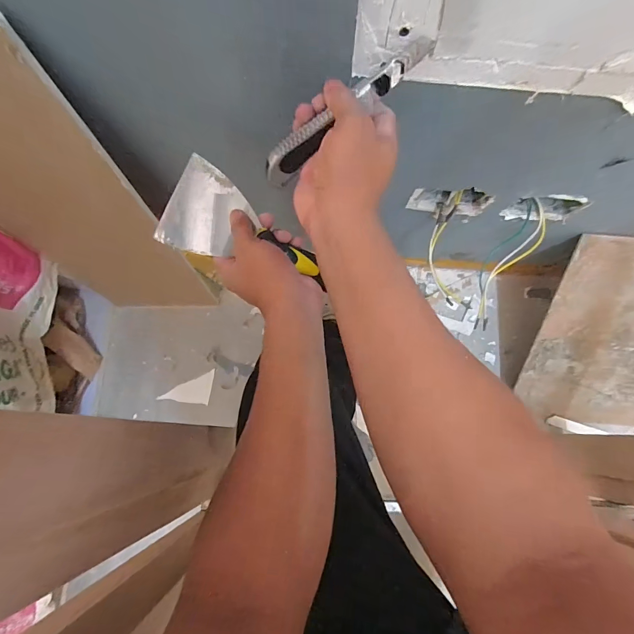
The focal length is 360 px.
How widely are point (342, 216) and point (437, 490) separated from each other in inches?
7.47

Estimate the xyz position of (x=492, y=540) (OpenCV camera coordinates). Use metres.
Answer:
(0.092, 0.117, 0.189)

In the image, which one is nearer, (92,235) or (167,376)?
(92,235)

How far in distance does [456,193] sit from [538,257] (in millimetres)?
446

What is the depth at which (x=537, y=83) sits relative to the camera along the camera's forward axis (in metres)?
0.313

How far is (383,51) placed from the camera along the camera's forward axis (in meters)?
0.297

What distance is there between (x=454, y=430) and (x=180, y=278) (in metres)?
0.781

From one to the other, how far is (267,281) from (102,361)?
0.754 metres

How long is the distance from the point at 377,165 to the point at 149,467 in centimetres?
34.6

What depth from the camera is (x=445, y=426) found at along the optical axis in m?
0.212

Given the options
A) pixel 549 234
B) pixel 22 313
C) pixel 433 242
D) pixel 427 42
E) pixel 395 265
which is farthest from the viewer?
pixel 549 234

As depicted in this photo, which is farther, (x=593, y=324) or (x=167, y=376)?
(x=167, y=376)

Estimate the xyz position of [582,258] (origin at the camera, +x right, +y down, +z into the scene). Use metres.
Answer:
(0.476, -0.105, 0.643)

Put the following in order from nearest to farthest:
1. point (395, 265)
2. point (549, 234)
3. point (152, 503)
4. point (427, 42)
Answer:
point (395, 265), point (427, 42), point (152, 503), point (549, 234)

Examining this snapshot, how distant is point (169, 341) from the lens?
898 millimetres

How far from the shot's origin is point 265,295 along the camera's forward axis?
1.089 feet

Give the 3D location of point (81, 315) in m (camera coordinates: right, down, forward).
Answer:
(-0.579, -0.004, 0.880)

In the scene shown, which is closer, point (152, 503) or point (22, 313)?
point (152, 503)

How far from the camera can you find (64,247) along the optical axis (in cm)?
68.7

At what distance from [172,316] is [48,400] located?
304 mm

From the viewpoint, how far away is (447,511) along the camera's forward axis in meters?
0.204

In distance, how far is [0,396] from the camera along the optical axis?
1.759ft

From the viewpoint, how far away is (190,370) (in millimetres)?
909
